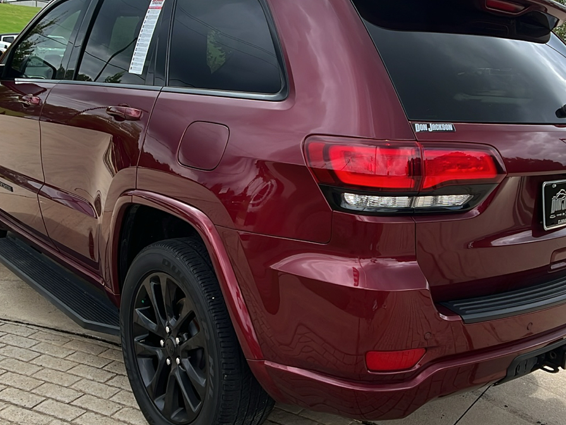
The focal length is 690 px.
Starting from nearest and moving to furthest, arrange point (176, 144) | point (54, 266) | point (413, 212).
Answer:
point (413, 212) < point (176, 144) < point (54, 266)

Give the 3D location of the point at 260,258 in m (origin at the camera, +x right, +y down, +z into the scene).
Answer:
(-0.07, 0.15, 2.21)

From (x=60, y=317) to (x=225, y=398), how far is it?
6.36 feet

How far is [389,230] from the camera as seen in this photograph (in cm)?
200

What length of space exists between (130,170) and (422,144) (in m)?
1.25

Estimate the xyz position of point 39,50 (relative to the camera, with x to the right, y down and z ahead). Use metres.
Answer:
(-1.36, -0.90, 3.91)

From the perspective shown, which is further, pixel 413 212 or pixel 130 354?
pixel 130 354

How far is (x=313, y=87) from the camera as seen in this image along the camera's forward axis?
2.19 meters

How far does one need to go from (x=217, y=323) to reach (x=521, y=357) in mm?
1045

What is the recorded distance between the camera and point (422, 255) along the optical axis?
2.06 meters

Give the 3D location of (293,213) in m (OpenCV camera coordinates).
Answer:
(0.03, 0.00, 2.11)

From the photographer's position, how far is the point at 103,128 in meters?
2.99

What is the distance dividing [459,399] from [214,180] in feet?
5.52

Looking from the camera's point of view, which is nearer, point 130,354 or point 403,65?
point 403,65

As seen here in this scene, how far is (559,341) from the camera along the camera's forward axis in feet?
8.00

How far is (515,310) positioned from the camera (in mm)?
2262

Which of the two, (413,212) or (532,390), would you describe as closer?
(413,212)

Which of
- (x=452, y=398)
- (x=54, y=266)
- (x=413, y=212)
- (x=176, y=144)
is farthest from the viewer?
(x=54, y=266)

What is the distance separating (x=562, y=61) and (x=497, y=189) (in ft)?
3.35

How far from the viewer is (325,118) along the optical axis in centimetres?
212

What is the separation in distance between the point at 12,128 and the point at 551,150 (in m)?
2.92

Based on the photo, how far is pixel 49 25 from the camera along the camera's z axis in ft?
13.0

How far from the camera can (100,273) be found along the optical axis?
322 cm
